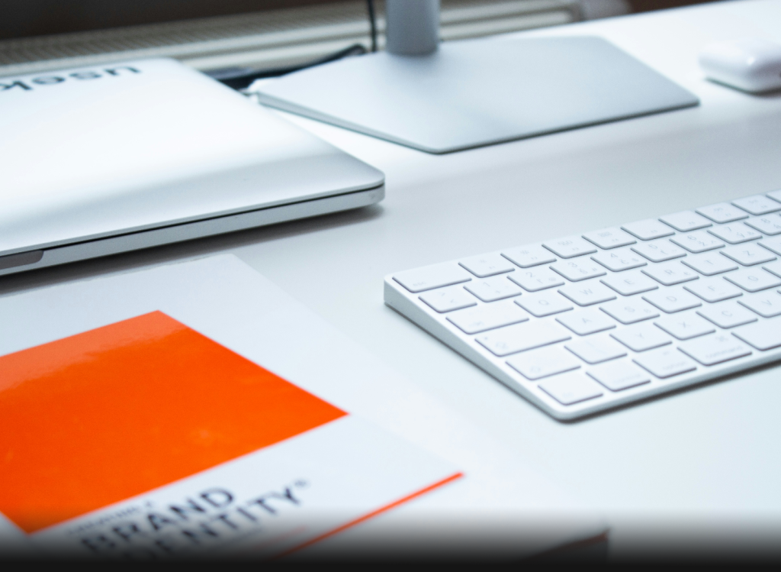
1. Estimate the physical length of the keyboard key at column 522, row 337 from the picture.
31 mm
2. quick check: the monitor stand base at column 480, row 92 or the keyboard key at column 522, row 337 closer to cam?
The keyboard key
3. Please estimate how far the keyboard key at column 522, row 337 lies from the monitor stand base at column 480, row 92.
216 mm
